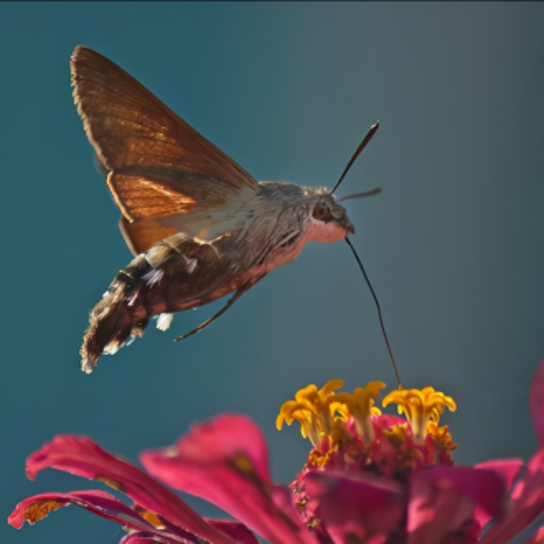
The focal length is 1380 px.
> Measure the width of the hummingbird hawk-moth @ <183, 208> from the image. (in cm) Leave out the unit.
3.8
